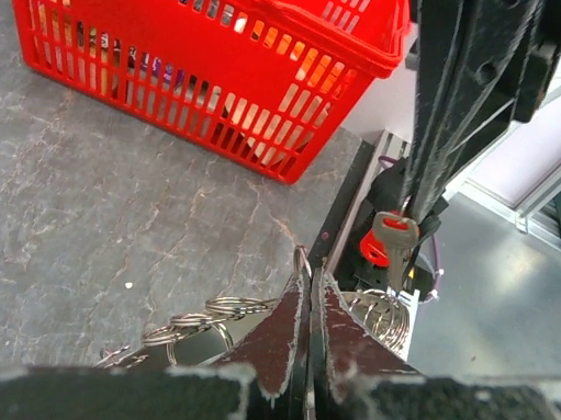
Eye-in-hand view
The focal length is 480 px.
What's farther from the viewpoint: the spot at pixel (473, 216) or the spot at pixel (13, 270)?

The spot at pixel (473, 216)

What's farther from the viewpoint: the spot at pixel (429, 147) or the spot at pixel (51, 129)?

The spot at pixel (51, 129)

What's farther from the viewpoint: the spot at pixel (316, 205) or the spot at pixel (133, 227)?

The spot at pixel (316, 205)

Please give distance of the spot at pixel (13, 270) from the spot at pixel (316, 205).

0.369 m

Give the 3D distance separating the spot at pixel (133, 227) and the spot at pixel (492, 101).

0.407 m

